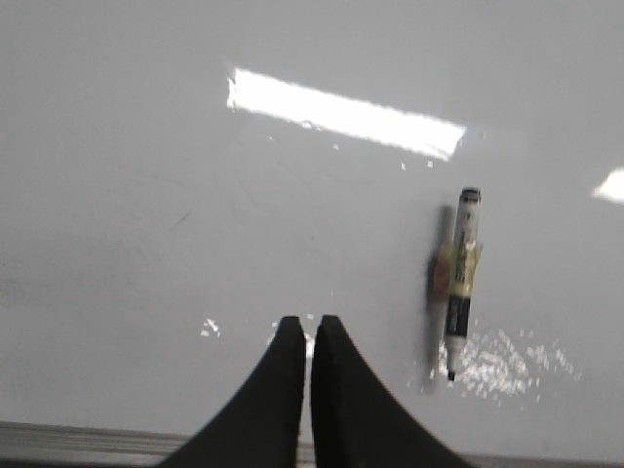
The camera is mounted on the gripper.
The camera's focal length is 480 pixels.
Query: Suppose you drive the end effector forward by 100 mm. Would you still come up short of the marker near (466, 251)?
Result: yes
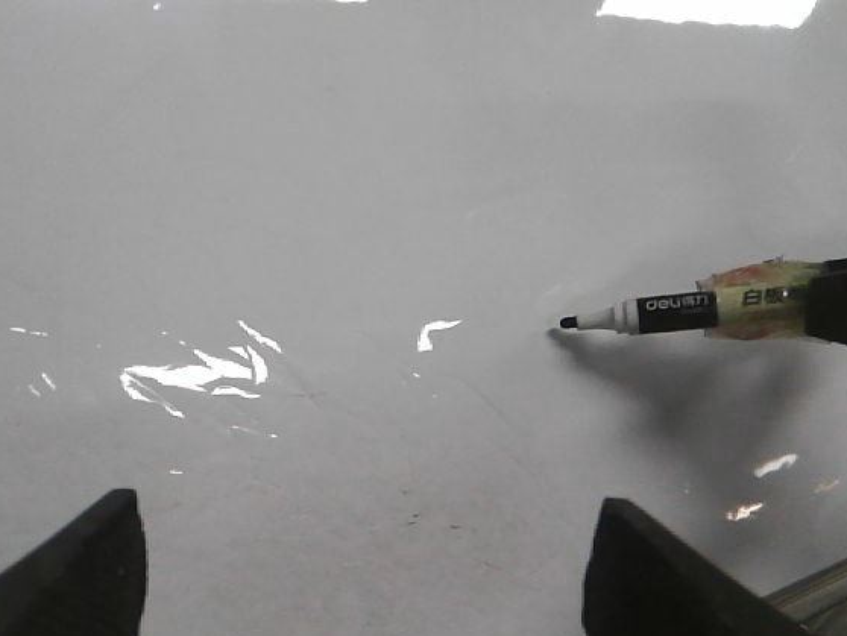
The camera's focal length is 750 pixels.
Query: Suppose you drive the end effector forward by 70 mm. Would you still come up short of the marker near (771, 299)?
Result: yes
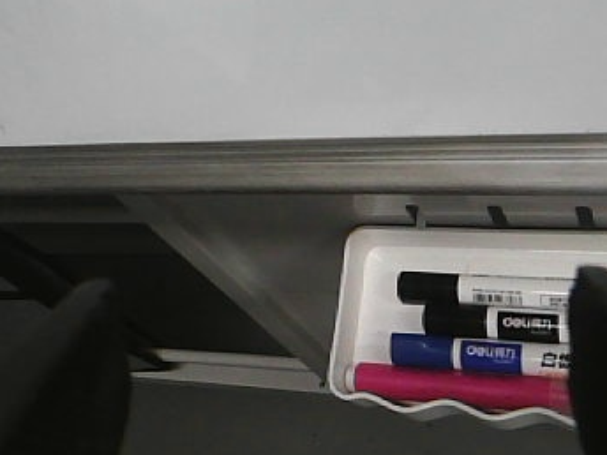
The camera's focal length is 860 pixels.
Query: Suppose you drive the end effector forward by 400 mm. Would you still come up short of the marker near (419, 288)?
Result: no
